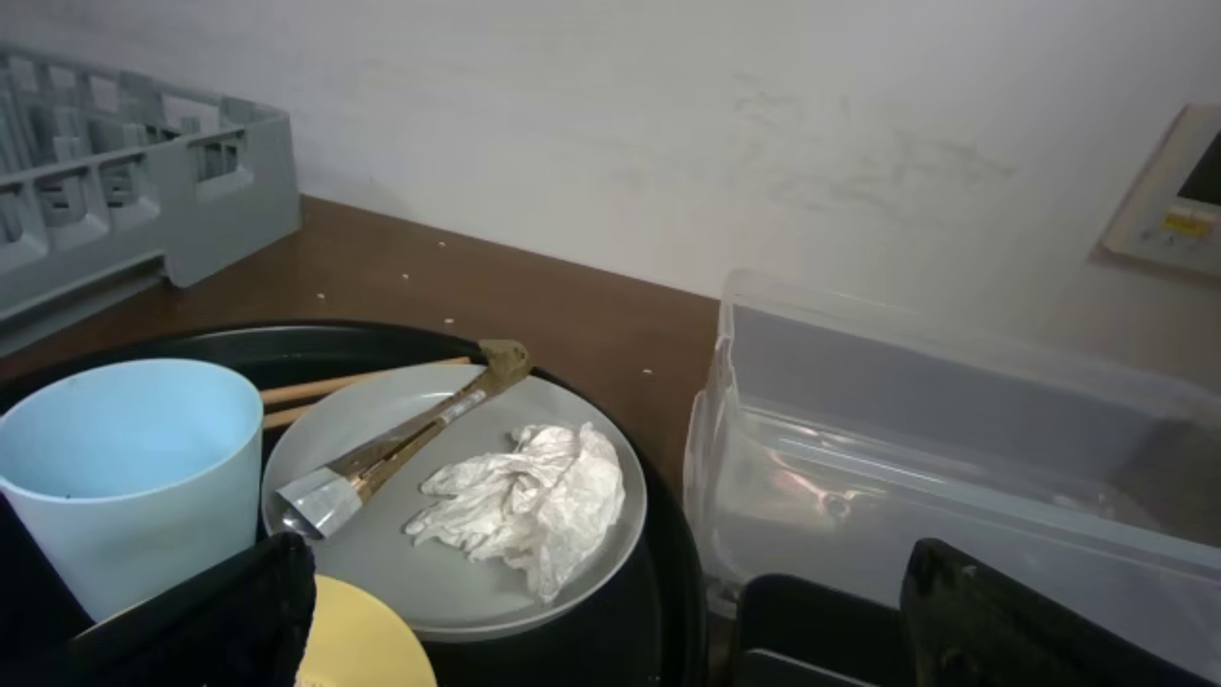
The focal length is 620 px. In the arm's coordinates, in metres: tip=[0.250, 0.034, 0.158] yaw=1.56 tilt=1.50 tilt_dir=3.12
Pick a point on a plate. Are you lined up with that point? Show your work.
Plate: pixel (464, 602)
Spot straight below the gripper: below the picture
Gap right in the picture ≈ -0.032 m
Gap up in the picture ≈ 0.116 m
Picture right, in the arm's axes = (cos(yaw), sin(yaw)) = (cos(1.56), sin(1.56)) = (0.011, 1.000)
Picture up, in the arm's axes = (-sin(yaw), cos(yaw)) = (-1.000, 0.011)
Move = gap right × picture right + gap up × picture up = -0.032 × (0.011, 1.000) + 0.116 × (-1.000, 0.011) = (-0.116, -0.031) m
Goal = tip + move = (0.250, 0.034) + (-0.116, -0.031) = (0.134, 0.003) m
Distance to move = √((-0.116)² + (-0.031)²) = 0.120 m
Lined up (within 0.02 m)? 0.120 ≥ 0.02, so no
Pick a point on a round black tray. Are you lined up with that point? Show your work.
Round black tray: pixel (630, 636)
Spot straight below the gripper: below the picture
Gap right in the picture ≈ 0.043 m
Gap up in the picture ≈ 0.109 m
Picture right, in the arm's axes = (cos(yaw), sin(yaw)) = (cos(1.56), sin(1.56)) = (0.011, 1.000)
Picture up, in the arm's axes = (-sin(yaw), cos(yaw)) = (-1.000, 0.011)
Move = gap right × picture right + gap up × picture up = 0.043 × (0.011, 1.000) + 0.109 × (-1.000, 0.011) = (-0.109, 0.044) m
Goal = tip + move = (0.250, 0.034) + (-0.109, 0.044) = (0.141, 0.078) m
Distance to move = √((-0.109)² + 0.044²) = 0.118 m
Lined up (within 0.02 m)? 0.118 ≥ 0.02, so no
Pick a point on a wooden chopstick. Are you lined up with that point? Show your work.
Wooden chopstick: pixel (311, 390)
Spot straight below the gripper: below the picture
Gap right in the picture ≈ -0.148 m
Gap up in the picture ≈ 0.235 m
Picture right, in the arm's axes = (cos(yaw), sin(yaw)) = (cos(1.56), sin(1.56)) = (0.011, 1.000)
Picture up, in the arm's axes = (-sin(yaw), cos(yaw)) = (-1.000, 0.011)
Move = gap right × picture right + gap up × picture up = -0.148 × (0.011, 1.000) + 0.235 × (-1.000, 0.011) = (-0.237, -0.145) m
Goal = tip + move = (0.250, 0.034) + (-0.237, -0.145) = (0.013, -0.111) m
Distance to move = √((-0.237)² + (-0.145)²) = 0.278 m
Lined up (within 0.02 m)? 0.278 ≥ 0.02, so no
